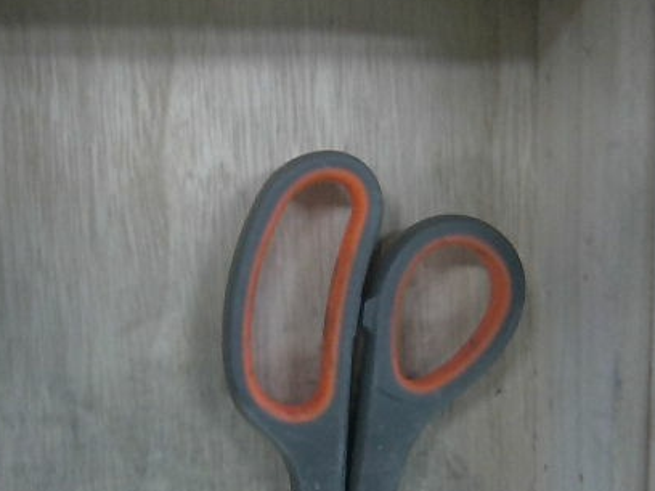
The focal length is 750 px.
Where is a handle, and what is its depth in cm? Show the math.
Pixel: (307, 429)
Endpoints: (224, 341), (350, 357)
Size in pixels = √((350 - 224)² + (357 - 341)²) = 127 px
Real size ≈ 3.2 cm
Distance = focal length · real size / size in pixels = 750 · 3.2 / 127 = 18.9 cm
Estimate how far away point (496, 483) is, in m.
0.215
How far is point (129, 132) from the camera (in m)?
0.183
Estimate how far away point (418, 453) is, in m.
0.209
